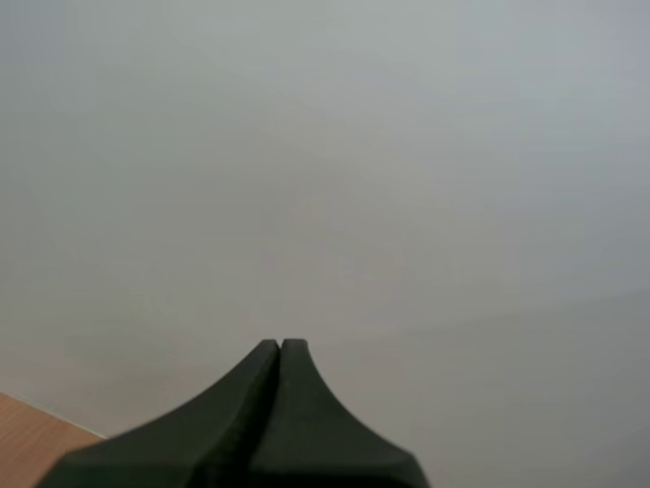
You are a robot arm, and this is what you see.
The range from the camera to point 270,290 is 410 millimetres.
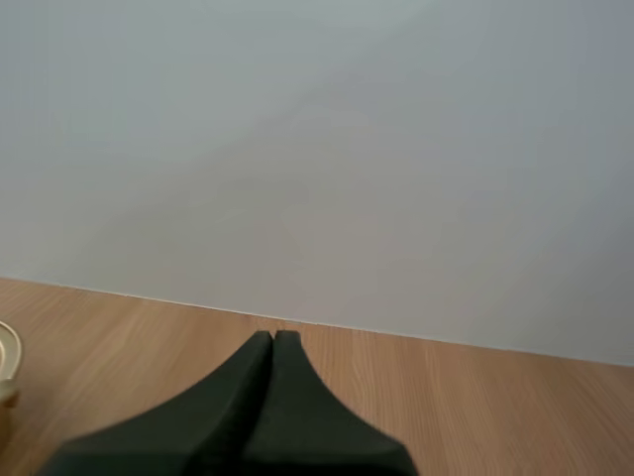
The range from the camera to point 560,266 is 415 millimetres.
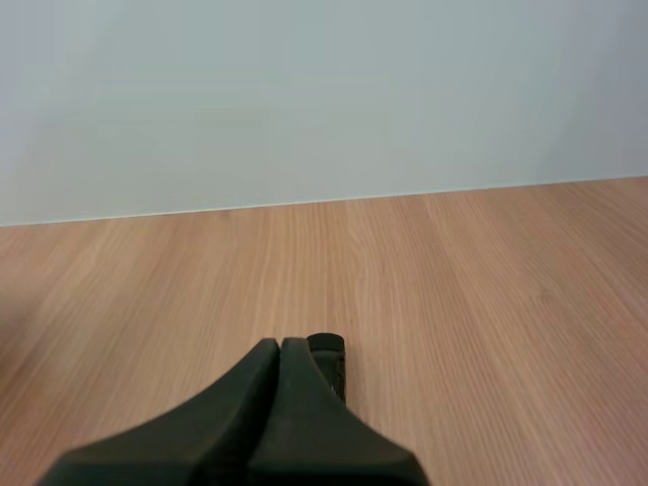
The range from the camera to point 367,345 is 272 millimetres.
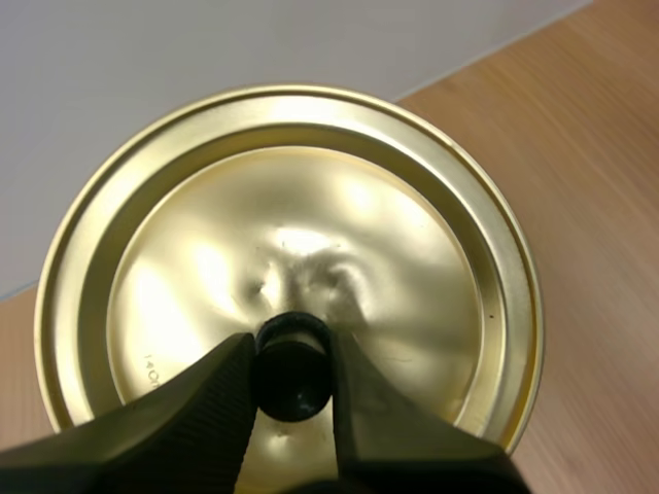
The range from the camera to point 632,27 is 364 millimetres.
